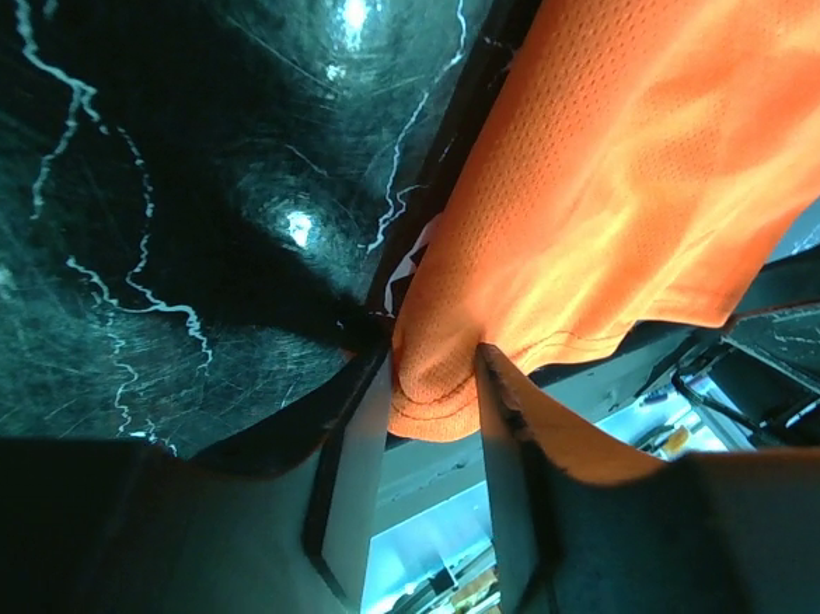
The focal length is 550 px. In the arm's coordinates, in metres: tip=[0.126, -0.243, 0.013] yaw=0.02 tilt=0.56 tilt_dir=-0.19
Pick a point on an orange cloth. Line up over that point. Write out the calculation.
Orange cloth: at (693, 89)
Going straight down, the gripper lands at: (428, 353)
Offset right in the picture ≈ 0.071 m
Offset up in the picture ≈ 0.057 m
Picture right, in the arm's axes = (cos(yaw), sin(yaw)) = (cos(0.02), sin(0.02)) = (1.000, 0.020)
Picture up, in the arm's axes = (-sin(yaw), cos(yaw)) = (-0.020, 1.000)
Move = offset right × picture right + offset up × picture up = 0.071 × (1.000, 0.020) + 0.057 × (-0.020, 1.000) = (0.070, 0.058) m
New position = tip + move = (0.126, -0.243) + (0.070, 0.058) = (0.196, -0.185) m
Length of the move = √(0.070² + 0.058²) = 0.091 m
Lined up before the move (within 0.02 m)? 0.091 ≥ 0.02, so no
